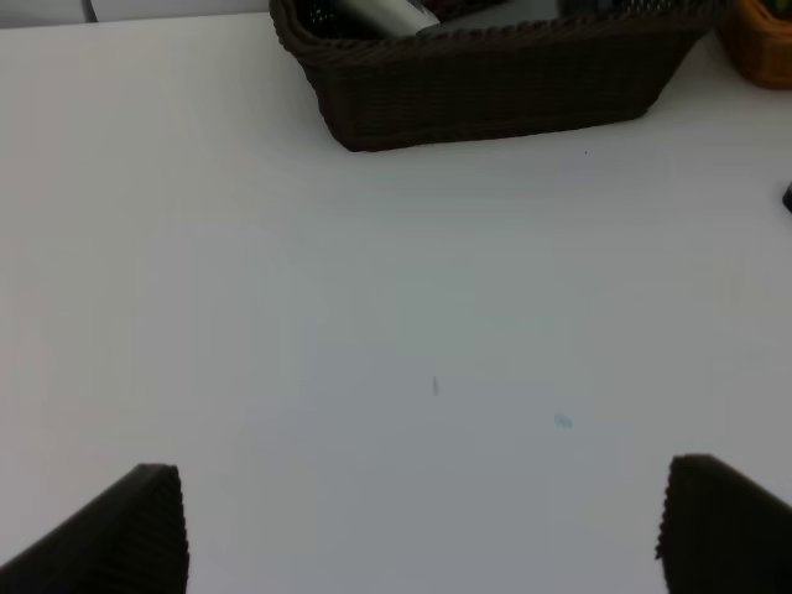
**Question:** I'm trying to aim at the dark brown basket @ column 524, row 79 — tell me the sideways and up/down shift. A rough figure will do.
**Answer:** Right by 8 centimetres, up by 2 centimetres

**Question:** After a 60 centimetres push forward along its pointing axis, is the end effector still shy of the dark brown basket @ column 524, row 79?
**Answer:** Nope

